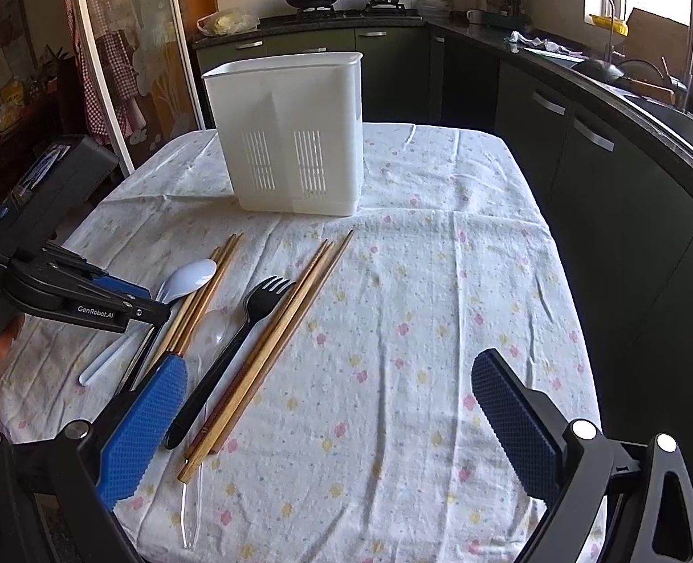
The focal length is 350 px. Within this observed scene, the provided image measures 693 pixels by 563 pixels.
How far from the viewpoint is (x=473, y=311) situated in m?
0.261

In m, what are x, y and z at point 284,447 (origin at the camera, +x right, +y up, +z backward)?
(-0.037, -0.103, -0.198)

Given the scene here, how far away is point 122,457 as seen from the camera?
65mm

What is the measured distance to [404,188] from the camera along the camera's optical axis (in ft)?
1.275

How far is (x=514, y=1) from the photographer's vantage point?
121.8 centimetres

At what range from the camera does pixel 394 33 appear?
147.9cm

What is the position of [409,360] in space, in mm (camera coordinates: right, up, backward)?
(44, -55, -238)

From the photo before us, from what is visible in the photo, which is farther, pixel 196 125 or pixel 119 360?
pixel 196 125

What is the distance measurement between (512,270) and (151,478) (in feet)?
1.074

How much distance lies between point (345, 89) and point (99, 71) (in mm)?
1106

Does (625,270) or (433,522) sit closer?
(433,522)

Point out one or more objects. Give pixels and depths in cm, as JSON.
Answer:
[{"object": "table", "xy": [442, 340], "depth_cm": 24.7}, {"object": "white slotted utensil holder", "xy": [291, 135], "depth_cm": 29.3}]

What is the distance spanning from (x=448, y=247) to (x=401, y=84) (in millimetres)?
1739

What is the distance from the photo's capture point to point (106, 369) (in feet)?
0.766

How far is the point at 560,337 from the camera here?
0.238 meters

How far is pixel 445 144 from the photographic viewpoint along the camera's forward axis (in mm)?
469

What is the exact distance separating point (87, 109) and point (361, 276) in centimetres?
151.7

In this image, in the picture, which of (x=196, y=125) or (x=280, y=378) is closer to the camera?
(x=280, y=378)
